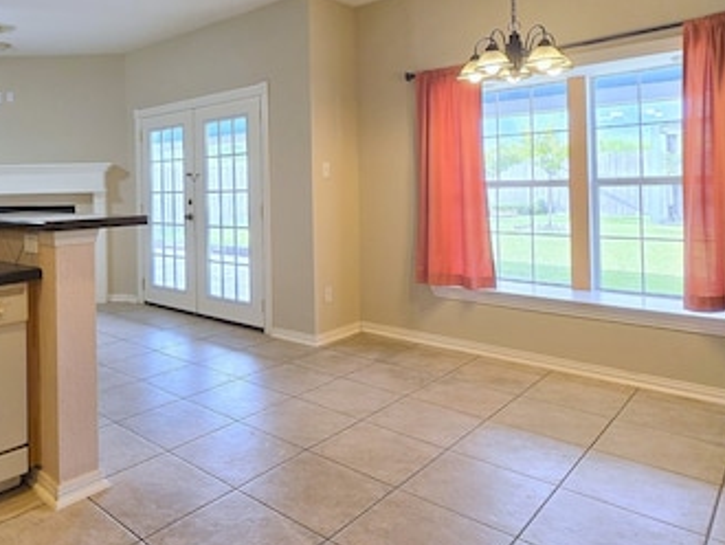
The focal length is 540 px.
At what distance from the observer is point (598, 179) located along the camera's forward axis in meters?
3.95

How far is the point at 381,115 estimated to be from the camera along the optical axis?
4.41m

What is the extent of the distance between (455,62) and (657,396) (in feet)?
7.85

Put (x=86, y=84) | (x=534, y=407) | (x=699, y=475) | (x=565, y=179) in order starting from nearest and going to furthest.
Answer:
(x=699, y=475) < (x=534, y=407) < (x=565, y=179) < (x=86, y=84)

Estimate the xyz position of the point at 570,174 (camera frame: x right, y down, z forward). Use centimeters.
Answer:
(130, -69, 398)

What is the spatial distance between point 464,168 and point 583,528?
2345 mm

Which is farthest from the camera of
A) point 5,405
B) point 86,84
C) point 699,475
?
point 86,84

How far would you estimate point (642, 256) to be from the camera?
3.97m

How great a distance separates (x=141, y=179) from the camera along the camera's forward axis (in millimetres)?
5381

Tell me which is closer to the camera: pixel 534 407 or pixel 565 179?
pixel 534 407

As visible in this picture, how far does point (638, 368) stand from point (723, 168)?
125cm

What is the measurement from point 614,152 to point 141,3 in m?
3.55

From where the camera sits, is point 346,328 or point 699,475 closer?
point 699,475

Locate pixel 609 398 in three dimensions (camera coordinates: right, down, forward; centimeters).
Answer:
(129, 65, 364)

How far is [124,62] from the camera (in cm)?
532

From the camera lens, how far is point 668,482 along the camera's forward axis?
8.99ft

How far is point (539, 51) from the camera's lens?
277 centimetres

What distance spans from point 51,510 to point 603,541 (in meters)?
1.99

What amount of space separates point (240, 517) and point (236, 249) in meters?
2.89

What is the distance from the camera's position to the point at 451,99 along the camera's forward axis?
157 inches

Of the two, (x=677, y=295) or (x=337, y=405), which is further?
(x=677, y=295)

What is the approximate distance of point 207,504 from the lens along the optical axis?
7.22 feet

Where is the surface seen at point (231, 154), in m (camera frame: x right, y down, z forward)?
(-1.18, -1.05, 4.60)
